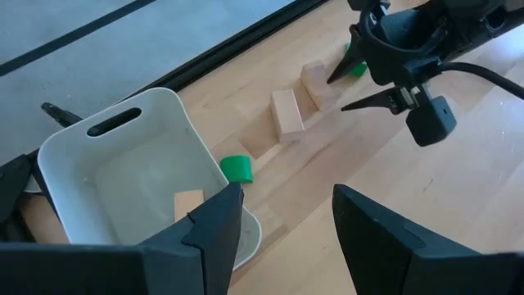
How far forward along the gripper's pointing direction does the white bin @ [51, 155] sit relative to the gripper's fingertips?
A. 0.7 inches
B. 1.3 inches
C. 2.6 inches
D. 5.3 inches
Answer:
D
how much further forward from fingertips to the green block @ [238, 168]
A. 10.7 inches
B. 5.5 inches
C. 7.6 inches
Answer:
C
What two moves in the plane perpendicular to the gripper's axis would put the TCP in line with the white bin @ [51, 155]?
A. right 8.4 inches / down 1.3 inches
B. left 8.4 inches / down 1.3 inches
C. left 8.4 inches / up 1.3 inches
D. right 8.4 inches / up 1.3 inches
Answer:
B
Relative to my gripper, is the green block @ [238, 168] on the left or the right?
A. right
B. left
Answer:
B
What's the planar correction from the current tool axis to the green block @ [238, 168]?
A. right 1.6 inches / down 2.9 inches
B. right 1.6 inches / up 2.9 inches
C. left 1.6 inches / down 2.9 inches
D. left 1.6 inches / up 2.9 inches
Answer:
C
